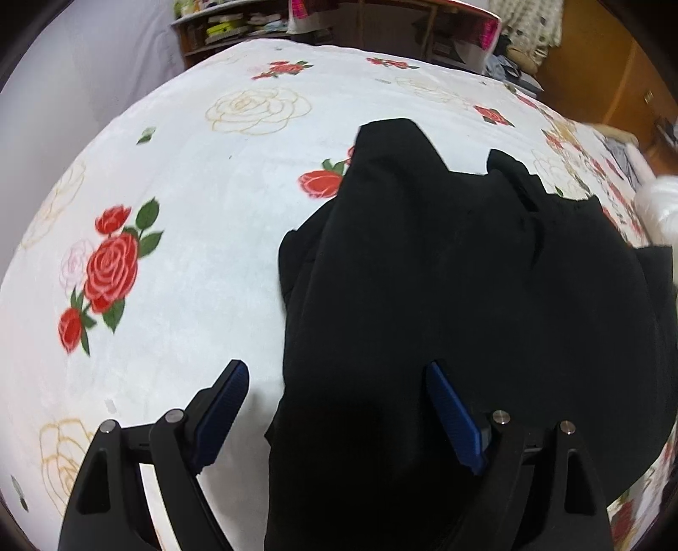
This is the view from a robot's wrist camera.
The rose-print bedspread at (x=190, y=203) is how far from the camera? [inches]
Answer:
9.6 inches
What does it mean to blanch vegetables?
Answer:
Boil them briefly, then chill in ice water.
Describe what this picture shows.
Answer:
A two-fingered black gripper with blue pads is positioned over a piece of black clothing lying on a white bedspread printed with red roses and green leaves.
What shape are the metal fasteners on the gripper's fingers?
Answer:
The metal fasteners are round.
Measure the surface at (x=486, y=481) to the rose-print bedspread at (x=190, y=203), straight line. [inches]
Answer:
12.4 inches
